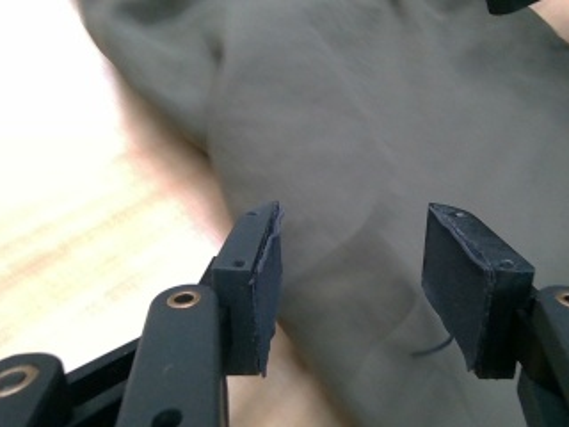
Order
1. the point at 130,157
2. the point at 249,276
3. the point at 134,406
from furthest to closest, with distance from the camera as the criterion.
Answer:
1. the point at 130,157
2. the point at 249,276
3. the point at 134,406

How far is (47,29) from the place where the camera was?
20.1 centimetres

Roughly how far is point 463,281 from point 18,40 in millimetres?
223

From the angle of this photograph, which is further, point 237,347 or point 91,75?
point 91,75

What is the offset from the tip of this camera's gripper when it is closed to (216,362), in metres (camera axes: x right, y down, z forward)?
(-0.030, 0.014, -0.056)

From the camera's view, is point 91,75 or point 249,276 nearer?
point 249,276

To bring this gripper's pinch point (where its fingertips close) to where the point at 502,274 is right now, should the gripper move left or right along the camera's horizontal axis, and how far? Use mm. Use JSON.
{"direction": "right", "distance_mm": 19}

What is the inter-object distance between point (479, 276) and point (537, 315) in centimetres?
1.1

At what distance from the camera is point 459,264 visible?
0.076 meters

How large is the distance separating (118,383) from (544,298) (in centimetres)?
7.4

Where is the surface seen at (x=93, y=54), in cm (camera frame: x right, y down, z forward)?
(-9.3, -7.8, 19.7)

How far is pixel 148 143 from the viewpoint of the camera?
17.8cm

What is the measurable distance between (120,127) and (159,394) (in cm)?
15.4

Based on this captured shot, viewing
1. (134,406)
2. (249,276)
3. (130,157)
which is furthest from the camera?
(130,157)

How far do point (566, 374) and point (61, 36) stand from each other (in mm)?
238

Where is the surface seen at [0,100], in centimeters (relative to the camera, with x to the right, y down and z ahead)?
(-12.1, -4.8, 17.7)

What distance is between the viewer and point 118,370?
0.067 meters

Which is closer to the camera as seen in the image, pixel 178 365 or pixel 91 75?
pixel 178 365

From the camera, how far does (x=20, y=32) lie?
0.646ft

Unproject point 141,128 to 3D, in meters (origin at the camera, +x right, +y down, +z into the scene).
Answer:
(-0.064, -0.038, 0.181)

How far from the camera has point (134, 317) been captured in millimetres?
141

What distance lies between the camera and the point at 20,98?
7.03 inches

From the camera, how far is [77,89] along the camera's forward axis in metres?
0.186

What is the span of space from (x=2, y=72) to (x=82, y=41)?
1.48 inches

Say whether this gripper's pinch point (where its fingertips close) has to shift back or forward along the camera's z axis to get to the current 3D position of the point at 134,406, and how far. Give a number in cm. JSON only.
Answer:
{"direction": "back", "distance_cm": 6.3}

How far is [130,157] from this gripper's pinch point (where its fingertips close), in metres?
0.110

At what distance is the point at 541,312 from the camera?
6.1 cm
